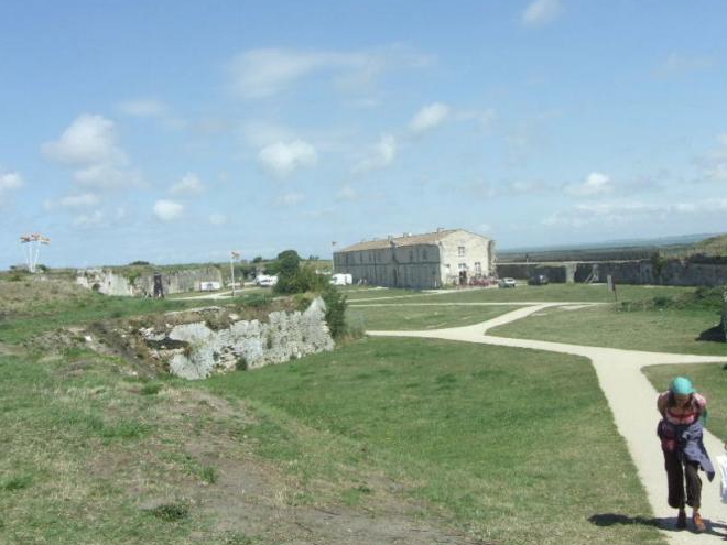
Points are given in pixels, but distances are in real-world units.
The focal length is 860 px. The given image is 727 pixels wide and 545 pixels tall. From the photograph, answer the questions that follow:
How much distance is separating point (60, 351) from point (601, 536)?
49.0 ft

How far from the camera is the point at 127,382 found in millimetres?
13923

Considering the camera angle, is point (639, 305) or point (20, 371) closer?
point (20, 371)

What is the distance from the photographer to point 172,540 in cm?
687

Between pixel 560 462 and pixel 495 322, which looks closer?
pixel 560 462

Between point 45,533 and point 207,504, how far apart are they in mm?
1549

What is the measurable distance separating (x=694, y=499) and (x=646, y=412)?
776 cm

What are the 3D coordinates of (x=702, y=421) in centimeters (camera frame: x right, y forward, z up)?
(329, 826, -144)

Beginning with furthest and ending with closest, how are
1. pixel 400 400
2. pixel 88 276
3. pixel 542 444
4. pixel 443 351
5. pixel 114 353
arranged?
pixel 88 276 > pixel 443 351 > pixel 114 353 > pixel 400 400 > pixel 542 444

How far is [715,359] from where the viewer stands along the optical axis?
22.4 m

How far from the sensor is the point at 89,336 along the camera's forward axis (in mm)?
24128

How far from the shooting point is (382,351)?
30288mm

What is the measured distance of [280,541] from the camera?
23.3 ft

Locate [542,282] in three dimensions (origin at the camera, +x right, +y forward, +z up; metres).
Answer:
(15.48, 73.40, -0.85)

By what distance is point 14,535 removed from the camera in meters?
6.74

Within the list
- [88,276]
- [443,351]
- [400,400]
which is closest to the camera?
[400,400]

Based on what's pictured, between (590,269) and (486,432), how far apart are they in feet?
188

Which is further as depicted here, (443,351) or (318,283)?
(318,283)

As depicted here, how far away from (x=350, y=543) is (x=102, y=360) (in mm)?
12382

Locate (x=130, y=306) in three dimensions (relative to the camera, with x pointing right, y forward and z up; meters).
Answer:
(-8.08, 30.28, -1.17)

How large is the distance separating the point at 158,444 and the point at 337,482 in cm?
205

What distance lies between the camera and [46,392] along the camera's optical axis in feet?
41.5

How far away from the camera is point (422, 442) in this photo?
14.9 metres
